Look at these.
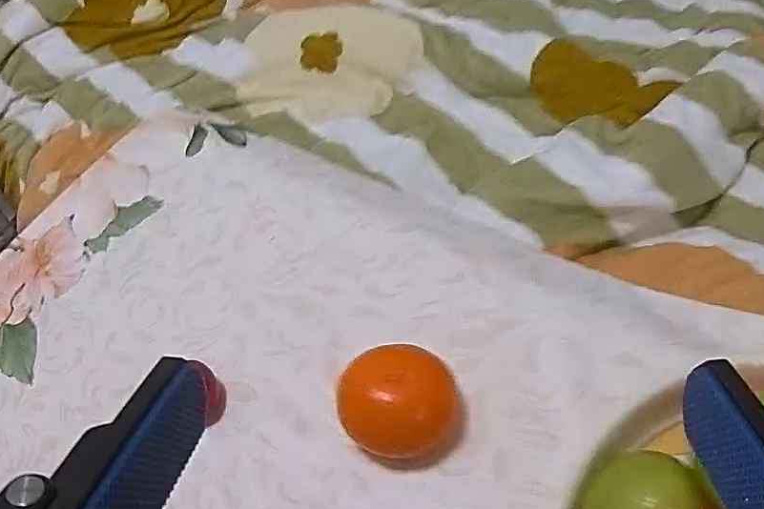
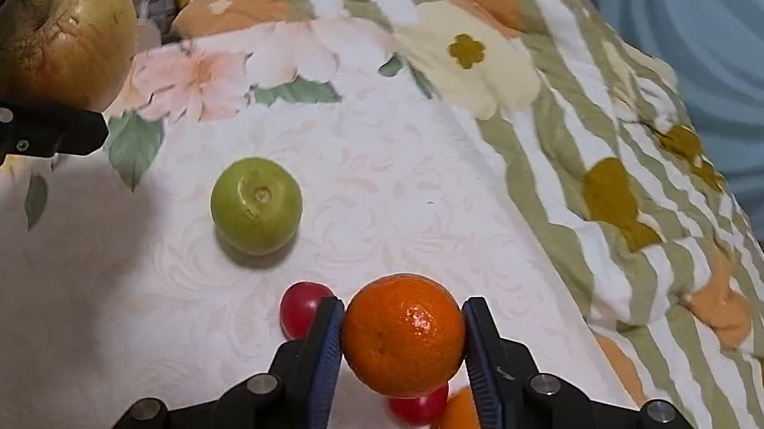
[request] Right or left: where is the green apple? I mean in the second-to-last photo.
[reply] Right.
